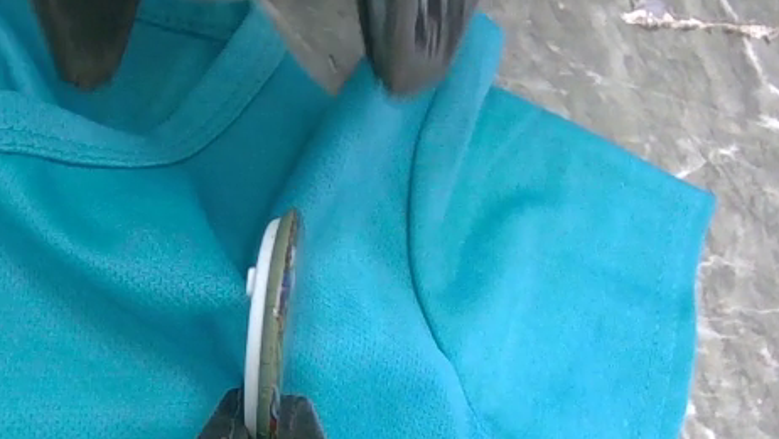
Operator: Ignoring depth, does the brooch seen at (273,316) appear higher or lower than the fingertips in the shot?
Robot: higher
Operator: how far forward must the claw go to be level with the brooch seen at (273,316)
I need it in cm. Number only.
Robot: 0.6
